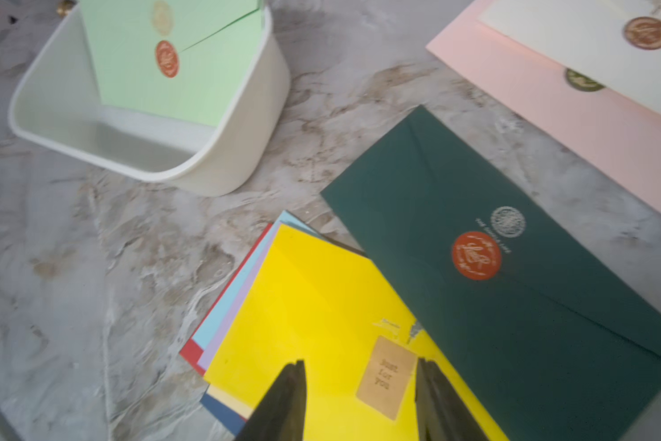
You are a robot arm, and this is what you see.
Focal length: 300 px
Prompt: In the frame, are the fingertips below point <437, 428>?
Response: no

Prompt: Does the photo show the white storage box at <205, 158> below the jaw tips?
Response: no

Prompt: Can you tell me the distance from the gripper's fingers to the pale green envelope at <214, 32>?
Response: 264 mm

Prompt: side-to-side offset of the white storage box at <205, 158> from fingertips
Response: left 107 mm

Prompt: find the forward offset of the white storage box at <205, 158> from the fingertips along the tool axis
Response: 130 mm

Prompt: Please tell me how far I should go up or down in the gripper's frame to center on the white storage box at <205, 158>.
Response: up 24 mm

